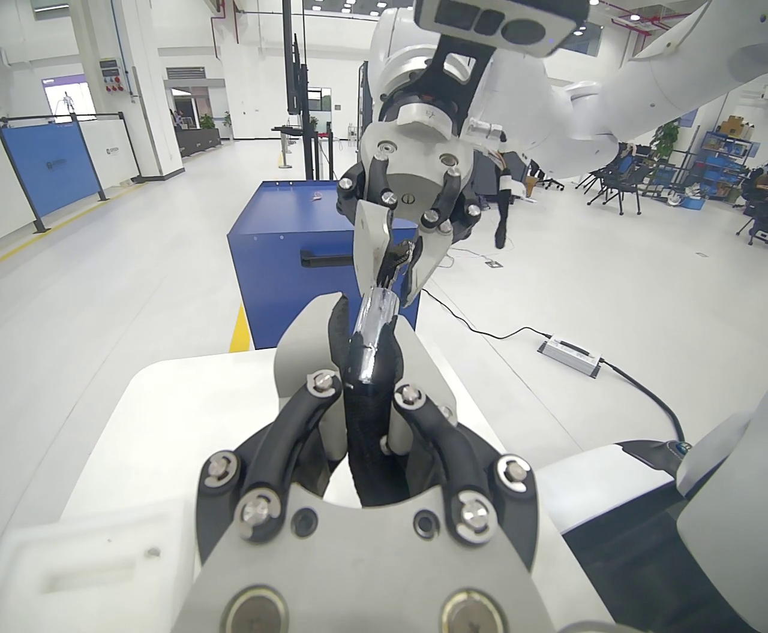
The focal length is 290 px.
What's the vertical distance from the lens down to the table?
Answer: 38.4 cm
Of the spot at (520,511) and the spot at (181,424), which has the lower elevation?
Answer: the spot at (181,424)
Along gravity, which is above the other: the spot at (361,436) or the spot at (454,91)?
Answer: the spot at (454,91)
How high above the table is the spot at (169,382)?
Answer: 0.0 cm
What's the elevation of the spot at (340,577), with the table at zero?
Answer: 31.8 cm
